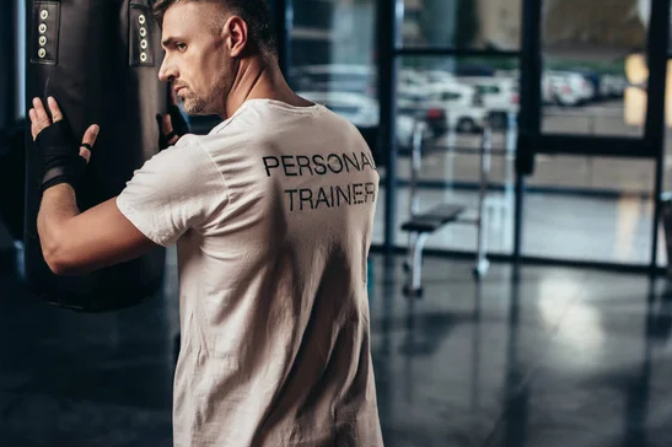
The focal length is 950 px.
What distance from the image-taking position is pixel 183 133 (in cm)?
224

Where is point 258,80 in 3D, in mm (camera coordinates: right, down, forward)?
(-124, -230, 1528)

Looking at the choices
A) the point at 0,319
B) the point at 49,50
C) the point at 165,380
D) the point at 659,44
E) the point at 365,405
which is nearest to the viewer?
the point at 365,405

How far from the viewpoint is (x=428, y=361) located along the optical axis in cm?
474

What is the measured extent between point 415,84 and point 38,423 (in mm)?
4371

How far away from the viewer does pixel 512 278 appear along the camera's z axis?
6.66 meters

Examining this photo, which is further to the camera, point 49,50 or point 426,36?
point 426,36

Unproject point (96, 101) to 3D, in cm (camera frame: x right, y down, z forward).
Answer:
(-52, -27, 208)

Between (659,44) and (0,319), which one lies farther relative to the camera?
(659,44)

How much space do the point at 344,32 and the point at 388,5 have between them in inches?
19.6

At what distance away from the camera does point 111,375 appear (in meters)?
4.48

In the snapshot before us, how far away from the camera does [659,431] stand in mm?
3838

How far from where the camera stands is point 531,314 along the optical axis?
5.68 metres

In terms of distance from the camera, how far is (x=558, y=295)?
20.3 feet

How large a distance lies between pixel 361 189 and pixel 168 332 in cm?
381

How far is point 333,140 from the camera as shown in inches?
60.9

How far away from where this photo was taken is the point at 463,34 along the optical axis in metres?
7.20

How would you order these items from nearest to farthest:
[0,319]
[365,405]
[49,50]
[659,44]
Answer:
[365,405], [49,50], [0,319], [659,44]

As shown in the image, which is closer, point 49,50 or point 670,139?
point 49,50

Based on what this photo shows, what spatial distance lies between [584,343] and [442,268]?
6.42ft

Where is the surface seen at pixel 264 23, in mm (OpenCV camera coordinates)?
(-114, -320, 1525)

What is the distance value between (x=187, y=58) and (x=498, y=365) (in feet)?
11.5

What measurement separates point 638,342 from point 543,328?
524 millimetres
